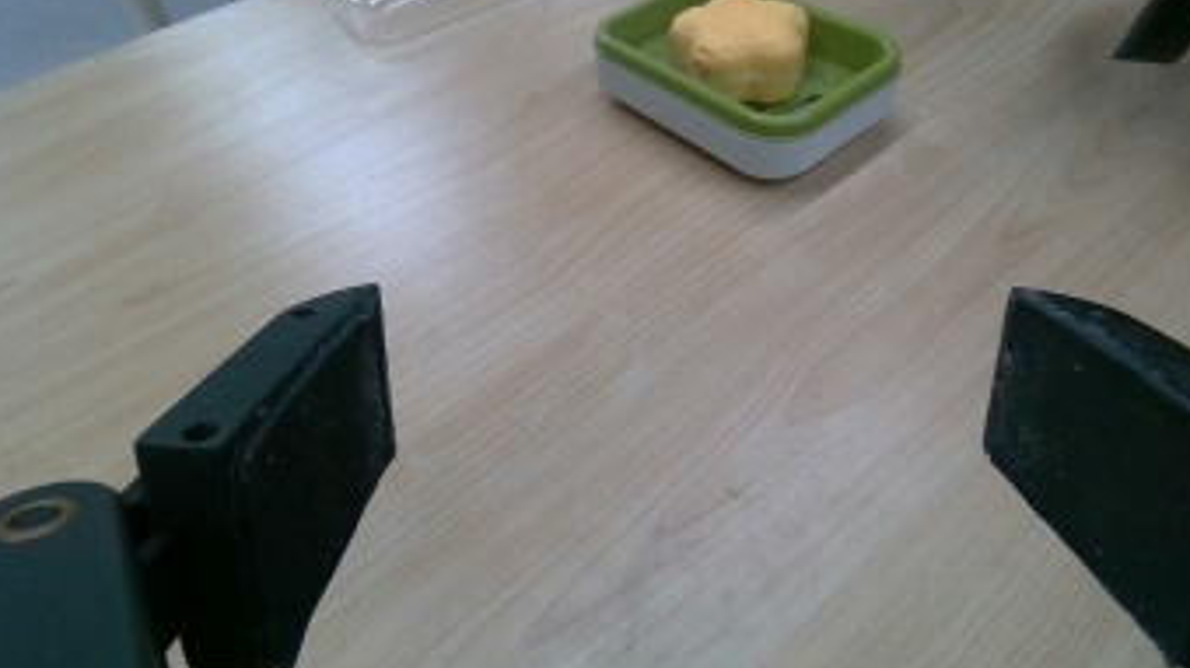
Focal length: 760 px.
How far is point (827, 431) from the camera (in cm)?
25.7
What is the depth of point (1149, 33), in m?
0.307
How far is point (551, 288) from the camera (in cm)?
31.5
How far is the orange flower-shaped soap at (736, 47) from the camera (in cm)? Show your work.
Physical span ≈ 6.2 cm
Endpoints: (673, 47), (806, 47)
Span in the image = 806 - 673 = 133 px
Distance from the camera = focal length × physical span / span in the image = 760 × 6.2 / 133 = 35.4 cm
